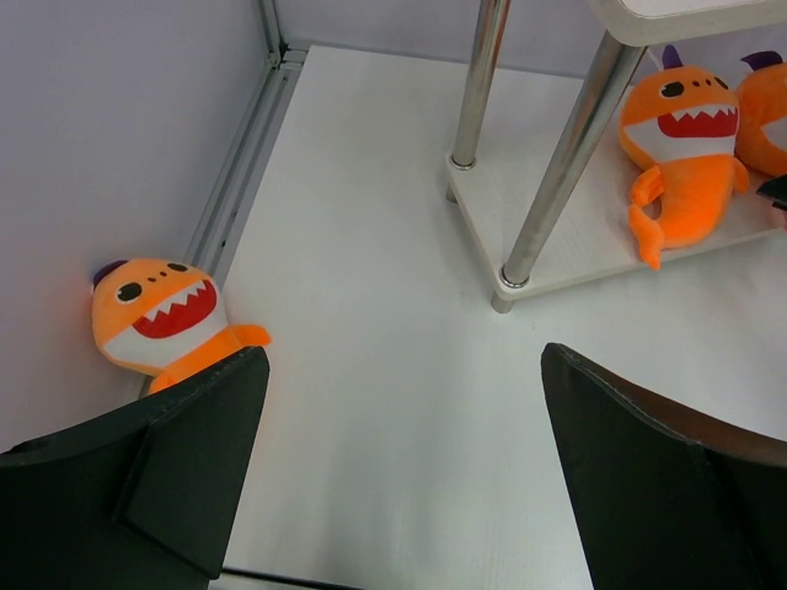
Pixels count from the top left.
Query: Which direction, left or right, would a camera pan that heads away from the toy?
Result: right
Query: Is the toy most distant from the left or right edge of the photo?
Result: right
